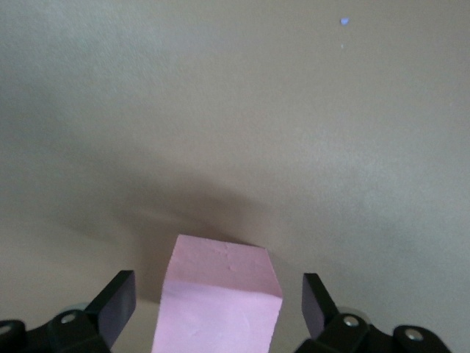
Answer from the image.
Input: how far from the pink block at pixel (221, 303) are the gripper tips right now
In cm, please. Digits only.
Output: 1.5
